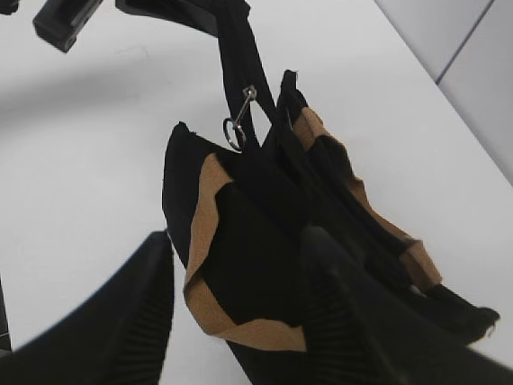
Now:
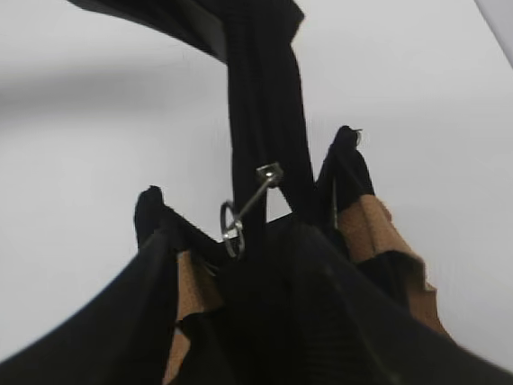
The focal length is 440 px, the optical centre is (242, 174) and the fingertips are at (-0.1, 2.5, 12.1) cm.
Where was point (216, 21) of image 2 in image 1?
[210, 15]
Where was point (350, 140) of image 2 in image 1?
[292, 78]
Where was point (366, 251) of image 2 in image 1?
[310, 140]
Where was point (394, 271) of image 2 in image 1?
[329, 154]
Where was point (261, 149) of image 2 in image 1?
[243, 79]
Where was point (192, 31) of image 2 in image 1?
[194, 22]
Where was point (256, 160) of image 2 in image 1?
[241, 86]
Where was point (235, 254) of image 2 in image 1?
[239, 146]
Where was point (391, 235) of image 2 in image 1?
[322, 129]
